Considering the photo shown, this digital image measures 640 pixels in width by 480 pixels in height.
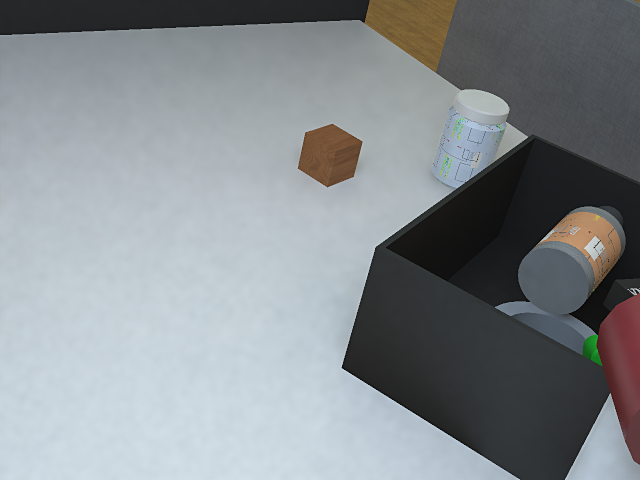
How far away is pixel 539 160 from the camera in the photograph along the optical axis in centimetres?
85.7

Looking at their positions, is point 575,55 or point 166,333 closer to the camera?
point 166,333

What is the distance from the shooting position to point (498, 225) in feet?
2.931

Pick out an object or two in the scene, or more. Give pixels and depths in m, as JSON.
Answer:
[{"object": "jar", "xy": [469, 137], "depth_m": 0.943}]

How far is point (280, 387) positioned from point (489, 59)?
967mm

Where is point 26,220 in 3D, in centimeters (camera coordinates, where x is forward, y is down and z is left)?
(78.0, -1.7, 26.3)

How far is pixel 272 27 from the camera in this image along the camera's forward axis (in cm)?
129.1

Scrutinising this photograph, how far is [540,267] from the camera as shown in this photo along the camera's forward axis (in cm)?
71.7

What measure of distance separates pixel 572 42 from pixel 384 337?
0.840 metres

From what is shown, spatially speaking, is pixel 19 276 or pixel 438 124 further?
pixel 438 124

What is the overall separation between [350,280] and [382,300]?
153mm

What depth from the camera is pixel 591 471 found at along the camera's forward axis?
18.56 inches

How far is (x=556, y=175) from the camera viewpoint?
0.853m

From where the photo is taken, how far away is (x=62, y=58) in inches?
41.97

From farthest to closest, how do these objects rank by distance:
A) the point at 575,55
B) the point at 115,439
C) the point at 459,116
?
1. the point at 575,55
2. the point at 459,116
3. the point at 115,439

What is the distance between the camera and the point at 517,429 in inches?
24.49

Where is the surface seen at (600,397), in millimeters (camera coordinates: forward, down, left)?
(573, 104, -185)

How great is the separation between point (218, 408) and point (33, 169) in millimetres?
353
